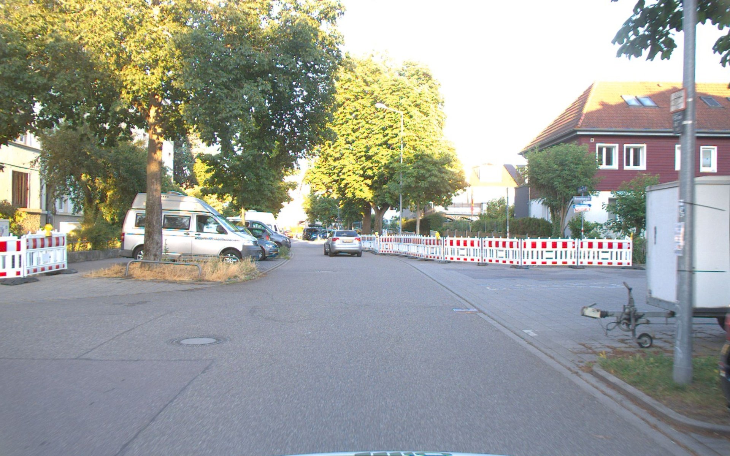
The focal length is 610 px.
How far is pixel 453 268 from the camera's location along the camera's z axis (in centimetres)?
2423

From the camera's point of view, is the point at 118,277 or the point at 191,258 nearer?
the point at 118,277

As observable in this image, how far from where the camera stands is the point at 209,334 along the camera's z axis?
8.60m

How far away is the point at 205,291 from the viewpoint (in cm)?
1552

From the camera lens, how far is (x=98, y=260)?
24068 mm

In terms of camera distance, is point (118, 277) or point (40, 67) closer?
point (40, 67)

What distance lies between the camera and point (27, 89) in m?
14.4

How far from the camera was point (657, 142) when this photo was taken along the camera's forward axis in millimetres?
30473

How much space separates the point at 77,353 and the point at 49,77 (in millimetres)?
9963

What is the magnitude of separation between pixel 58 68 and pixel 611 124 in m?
24.6

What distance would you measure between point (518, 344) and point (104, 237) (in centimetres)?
2031

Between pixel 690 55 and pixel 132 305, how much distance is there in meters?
10.6

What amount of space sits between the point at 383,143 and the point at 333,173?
28.1ft

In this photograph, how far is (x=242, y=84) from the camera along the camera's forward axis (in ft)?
52.1

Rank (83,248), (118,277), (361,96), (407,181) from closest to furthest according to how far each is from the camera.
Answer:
(118,277), (83,248), (407,181), (361,96)

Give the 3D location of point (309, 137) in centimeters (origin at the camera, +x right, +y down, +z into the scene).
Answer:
(-210, -281, 2091)

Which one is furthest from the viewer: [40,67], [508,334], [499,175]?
[499,175]

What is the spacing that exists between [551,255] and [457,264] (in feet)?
18.7

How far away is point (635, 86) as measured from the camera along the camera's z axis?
34.4m

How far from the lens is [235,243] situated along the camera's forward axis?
21.4 meters

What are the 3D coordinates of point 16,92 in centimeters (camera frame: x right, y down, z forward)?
(-832, -295, 1443)

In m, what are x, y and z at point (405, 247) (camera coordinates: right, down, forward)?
(1.88, 1.23, 33.39)

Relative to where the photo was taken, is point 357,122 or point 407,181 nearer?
point 407,181
